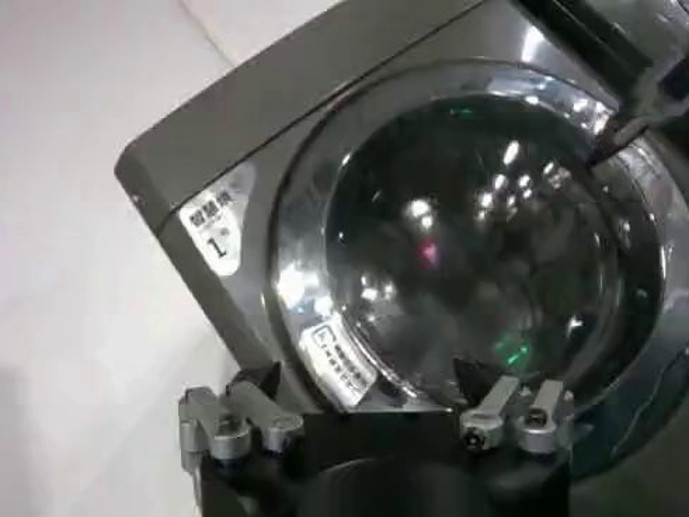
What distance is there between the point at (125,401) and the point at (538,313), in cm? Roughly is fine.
Estimated: 118 cm.
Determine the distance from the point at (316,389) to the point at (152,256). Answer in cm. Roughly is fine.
Straight line: 110 cm.
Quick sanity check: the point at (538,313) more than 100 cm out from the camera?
No
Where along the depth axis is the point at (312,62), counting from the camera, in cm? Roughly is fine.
The depth is 69 cm.
